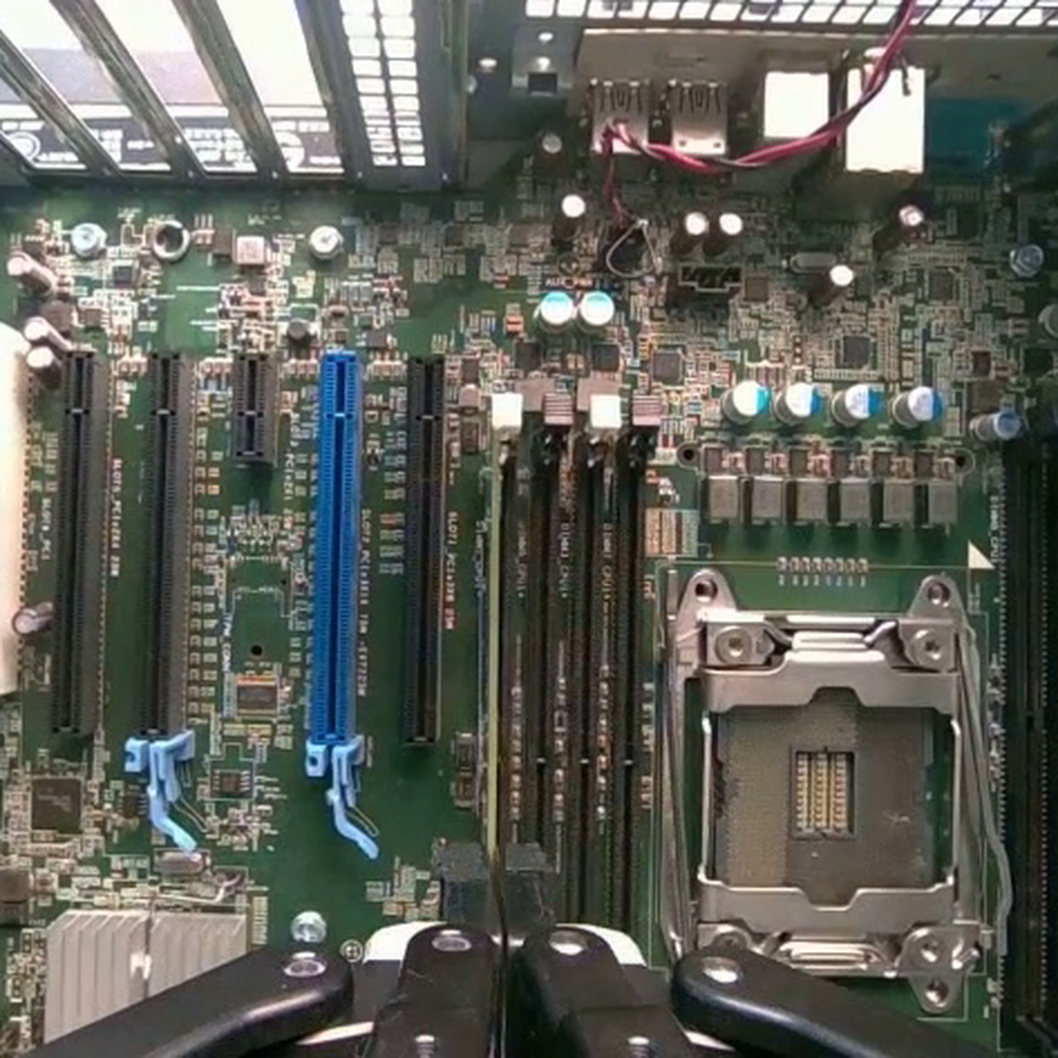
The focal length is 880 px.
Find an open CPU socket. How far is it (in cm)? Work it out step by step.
Location: (822, 781)
Edges: (701, 790), (976, 790)
Span in the image = 976 - 701 = 275 px
Real span ≈ 6.7 cm
Distance = focal length × real span / span in the image = 880 × 6.7 / 275 = 21.4 cm
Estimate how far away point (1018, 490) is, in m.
0.210
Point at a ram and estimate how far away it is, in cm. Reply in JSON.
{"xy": [495, 631], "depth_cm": 20.7}
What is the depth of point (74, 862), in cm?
21.0
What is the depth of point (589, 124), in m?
0.204
